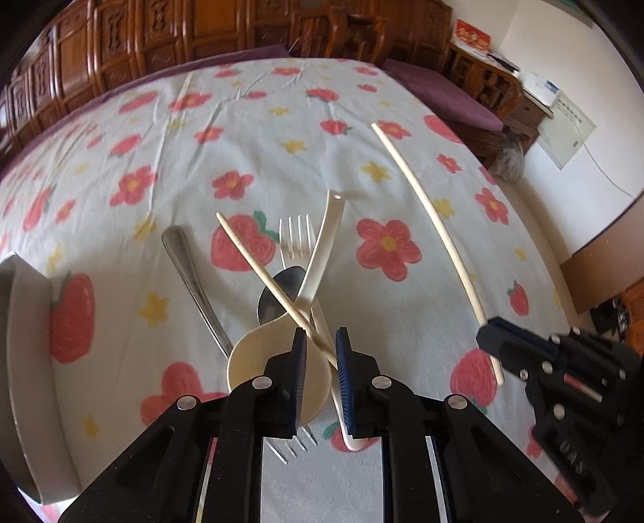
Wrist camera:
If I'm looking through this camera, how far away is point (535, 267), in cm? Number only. 20.6
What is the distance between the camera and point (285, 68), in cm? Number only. 33.4
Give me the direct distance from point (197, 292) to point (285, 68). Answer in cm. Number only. 43.2
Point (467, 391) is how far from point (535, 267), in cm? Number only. 18.0
